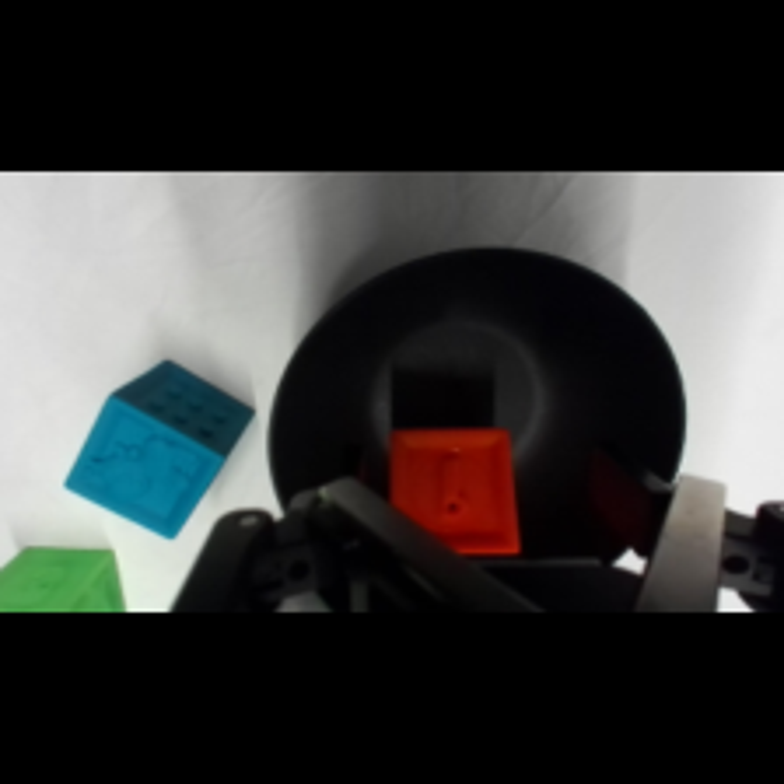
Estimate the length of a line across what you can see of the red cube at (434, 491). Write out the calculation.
Physical size ≈ 5.4 cm
Edges: (390, 491), (512, 491)
Size in pixels = 512 - 390 = 122 px
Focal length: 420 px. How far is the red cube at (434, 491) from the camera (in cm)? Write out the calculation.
Distance = focal length · physical size / size in pixels = 420 · 5.4 / 122 = 18.6 cm
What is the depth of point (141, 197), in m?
0.201
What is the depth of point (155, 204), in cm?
20.2
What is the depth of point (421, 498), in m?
0.188
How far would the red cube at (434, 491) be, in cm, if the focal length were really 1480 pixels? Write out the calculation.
Distance = focal length · physical size / size in pixels = 1480 · 5.4 / 122 = 65.5 cm
